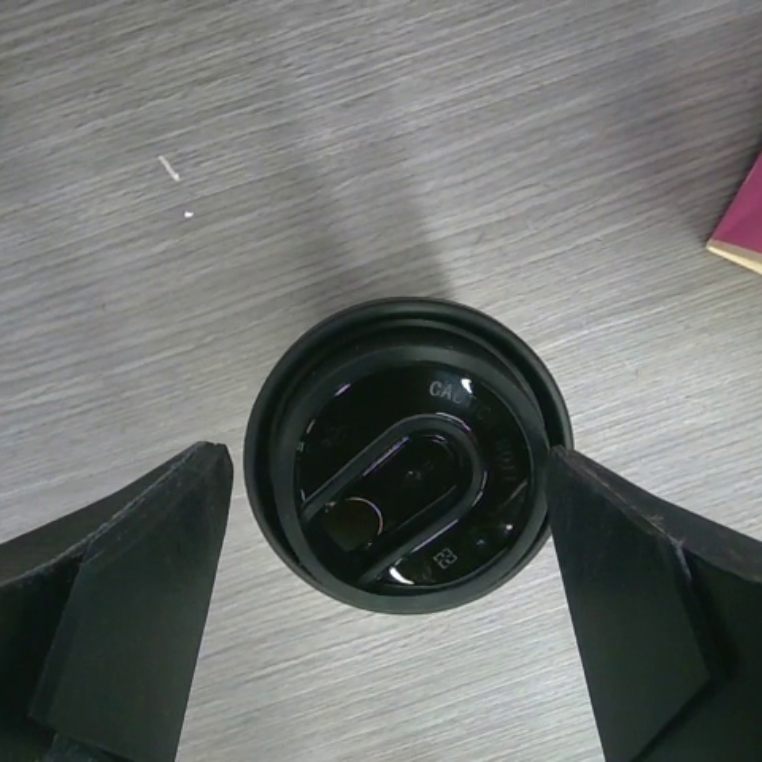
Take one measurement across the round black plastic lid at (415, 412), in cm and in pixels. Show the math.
Actual size ≈ 7.9 cm
Endpoints: (365, 606), (444, 302)
Size in pixels = √((444 − 365)² + (606 − 302)²) = 314 px
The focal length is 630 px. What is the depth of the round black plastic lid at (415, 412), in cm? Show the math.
Distance from the camera = focal length × actual size / size in pixels = 630 × 7.9 / 314 = 15.9 cm
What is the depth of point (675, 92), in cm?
23.8
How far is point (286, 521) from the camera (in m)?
0.150
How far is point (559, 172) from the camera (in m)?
0.242
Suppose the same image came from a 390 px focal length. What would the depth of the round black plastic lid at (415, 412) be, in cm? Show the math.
Distance from the camera = focal length × actual size / size in pixels = 390 × 7.9 / 314 = 9.8 cm
